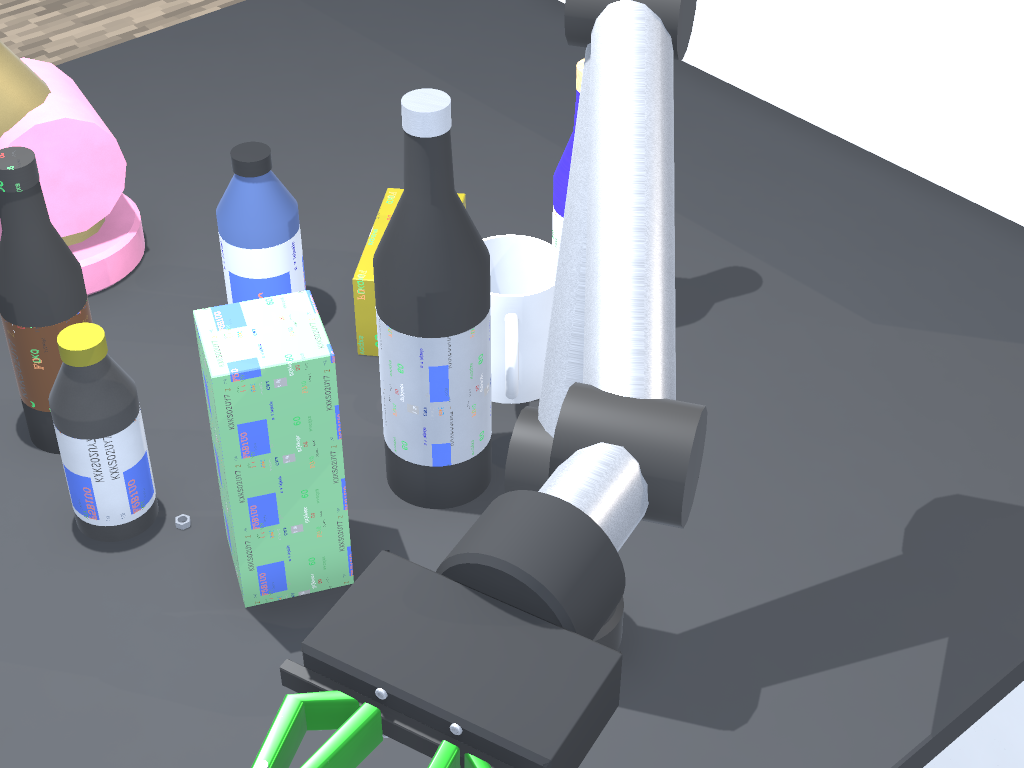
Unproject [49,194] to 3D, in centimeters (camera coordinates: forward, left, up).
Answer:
(127.1, 36.5, 15.0)

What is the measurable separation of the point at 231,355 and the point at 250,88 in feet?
2.370

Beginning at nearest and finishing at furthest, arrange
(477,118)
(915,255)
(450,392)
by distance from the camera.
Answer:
(450,392) < (915,255) < (477,118)

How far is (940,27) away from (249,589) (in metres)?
0.781

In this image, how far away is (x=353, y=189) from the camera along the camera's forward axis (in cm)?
146.0

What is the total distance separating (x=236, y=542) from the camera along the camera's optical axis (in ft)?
3.336

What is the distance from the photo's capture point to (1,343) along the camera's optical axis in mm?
1279

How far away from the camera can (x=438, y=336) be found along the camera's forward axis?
103.5 centimetres

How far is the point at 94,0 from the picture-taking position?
12.792ft

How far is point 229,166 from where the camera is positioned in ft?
4.893

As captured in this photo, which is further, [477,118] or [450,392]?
[477,118]

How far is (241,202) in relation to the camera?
1197 mm

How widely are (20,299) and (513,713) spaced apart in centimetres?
60.8

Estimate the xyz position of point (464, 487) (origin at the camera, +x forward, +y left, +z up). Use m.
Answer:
(1.123, 0.033, -0.072)

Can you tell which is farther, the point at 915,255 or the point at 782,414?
the point at 915,255

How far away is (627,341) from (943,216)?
2.499ft

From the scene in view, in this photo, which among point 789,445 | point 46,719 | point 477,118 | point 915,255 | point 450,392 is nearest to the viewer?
point 46,719

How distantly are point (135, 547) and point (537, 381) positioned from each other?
320mm

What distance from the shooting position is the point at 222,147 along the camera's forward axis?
4.982 ft

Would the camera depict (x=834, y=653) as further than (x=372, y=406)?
No

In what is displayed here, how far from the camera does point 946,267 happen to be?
53.68 inches

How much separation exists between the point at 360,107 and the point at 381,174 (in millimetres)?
129

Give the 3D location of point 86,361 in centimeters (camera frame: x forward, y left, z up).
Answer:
(102.3, 27.1, 1.4)
